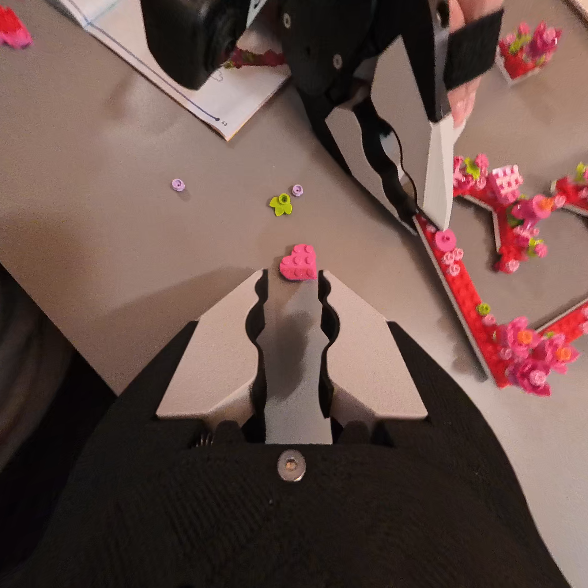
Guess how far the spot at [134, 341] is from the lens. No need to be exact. around 15cm
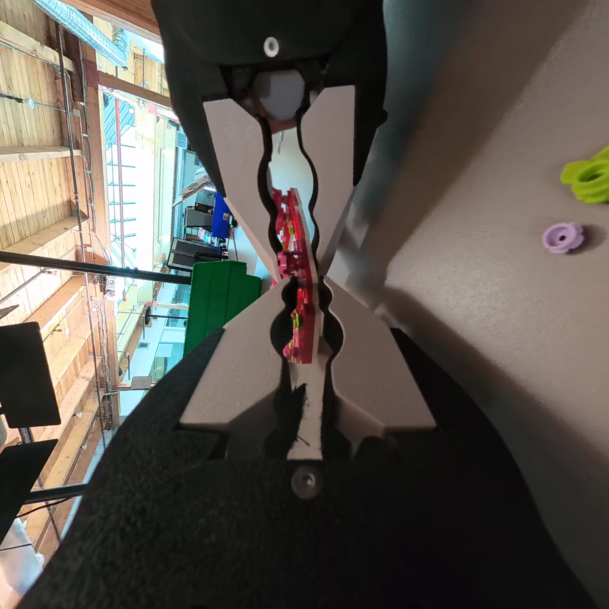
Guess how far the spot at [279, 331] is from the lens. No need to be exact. around 10cm
